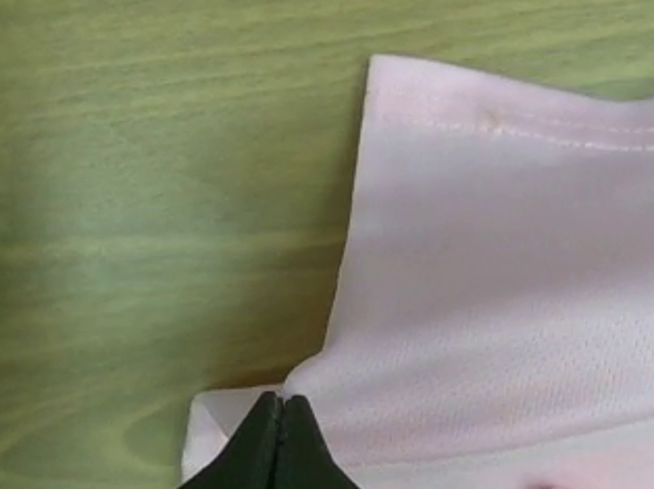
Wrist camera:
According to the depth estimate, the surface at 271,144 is 220 millimeters from the camera.
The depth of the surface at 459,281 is 215 millimeters.
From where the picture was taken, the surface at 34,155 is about 216 millimeters away.
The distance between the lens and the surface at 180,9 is 217 millimeters.
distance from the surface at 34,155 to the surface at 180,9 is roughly 54 millimeters
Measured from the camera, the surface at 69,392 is 220 millimeters away.
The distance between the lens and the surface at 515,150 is 223 millimeters.
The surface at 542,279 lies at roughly 212 millimeters from the camera.
